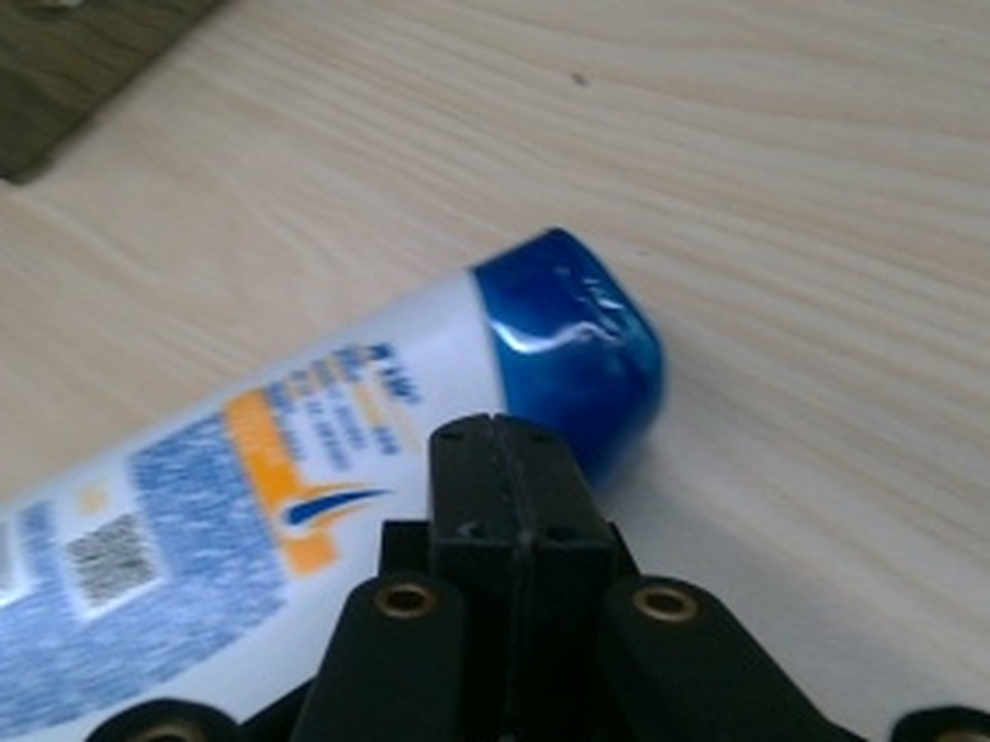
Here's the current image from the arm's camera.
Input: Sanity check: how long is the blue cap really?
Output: 41 mm or so.
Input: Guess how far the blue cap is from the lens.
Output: It's 128 mm away.
